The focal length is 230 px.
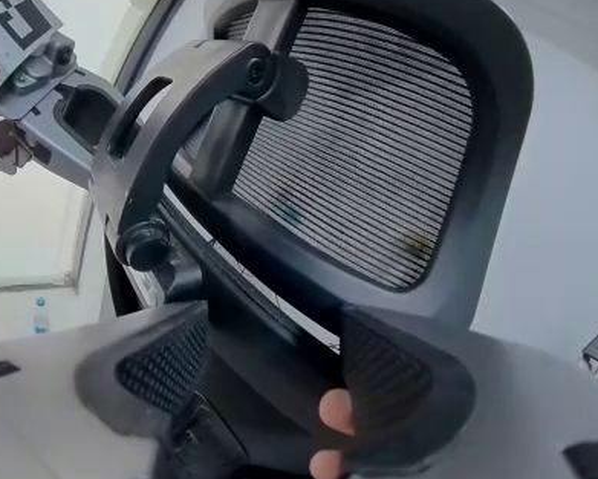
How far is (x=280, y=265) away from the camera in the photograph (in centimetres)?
10.9

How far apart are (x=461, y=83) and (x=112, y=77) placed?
0.938 metres

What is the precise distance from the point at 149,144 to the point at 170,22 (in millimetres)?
834

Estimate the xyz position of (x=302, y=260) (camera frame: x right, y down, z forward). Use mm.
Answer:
(1, 10, 109)

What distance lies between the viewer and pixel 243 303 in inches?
4.09

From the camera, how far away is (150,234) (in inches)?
3.50

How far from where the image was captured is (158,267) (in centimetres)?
9.5

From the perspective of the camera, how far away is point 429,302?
0.101 meters

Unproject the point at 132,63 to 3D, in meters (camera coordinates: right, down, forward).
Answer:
(-0.543, -0.558, 0.496)

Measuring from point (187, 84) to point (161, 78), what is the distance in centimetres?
2.5

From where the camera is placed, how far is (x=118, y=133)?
92 mm

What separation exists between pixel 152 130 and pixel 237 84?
0.142ft

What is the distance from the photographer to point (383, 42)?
9.8 centimetres

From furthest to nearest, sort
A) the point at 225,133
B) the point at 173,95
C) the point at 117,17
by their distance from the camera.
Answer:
the point at 117,17
the point at 225,133
the point at 173,95

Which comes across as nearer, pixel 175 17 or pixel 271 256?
pixel 271 256

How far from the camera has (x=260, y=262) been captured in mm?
111

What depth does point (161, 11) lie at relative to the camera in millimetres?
444

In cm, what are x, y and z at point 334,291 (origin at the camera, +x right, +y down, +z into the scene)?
(1.6, 2.4, 10.6)

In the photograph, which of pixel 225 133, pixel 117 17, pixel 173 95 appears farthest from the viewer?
pixel 117 17

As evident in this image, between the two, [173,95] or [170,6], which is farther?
[170,6]

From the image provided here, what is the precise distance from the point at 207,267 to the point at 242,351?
0.045m

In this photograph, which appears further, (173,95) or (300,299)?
(300,299)

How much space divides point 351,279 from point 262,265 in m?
0.042
